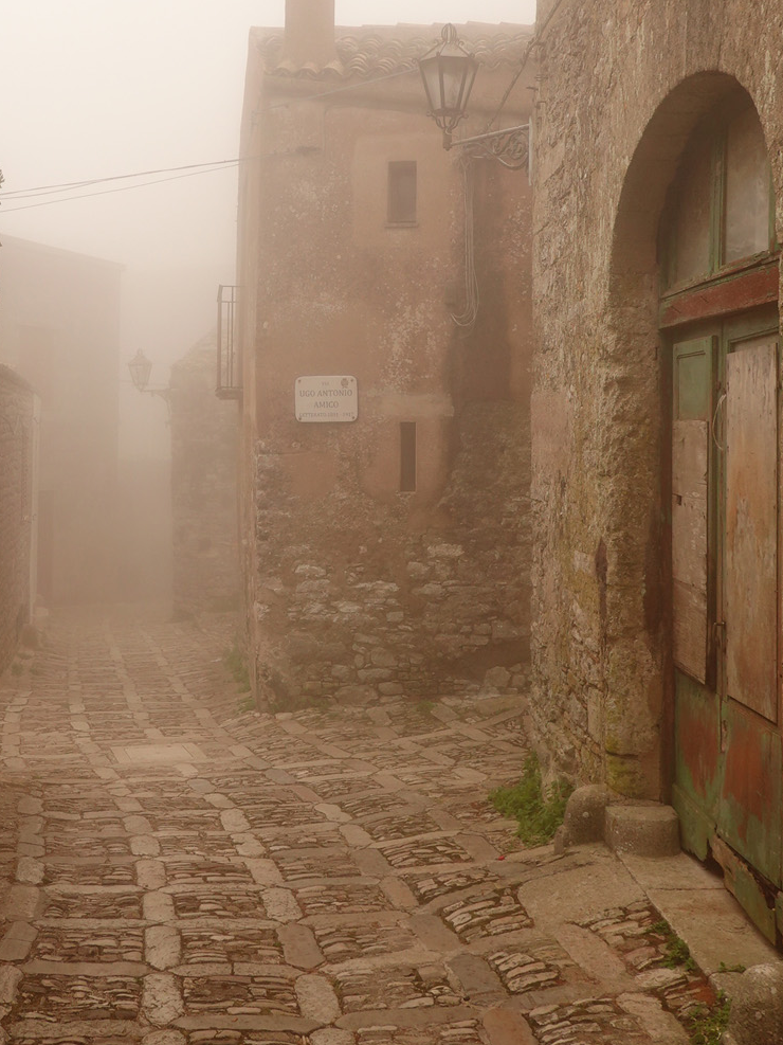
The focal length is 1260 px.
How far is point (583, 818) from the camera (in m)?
5.219
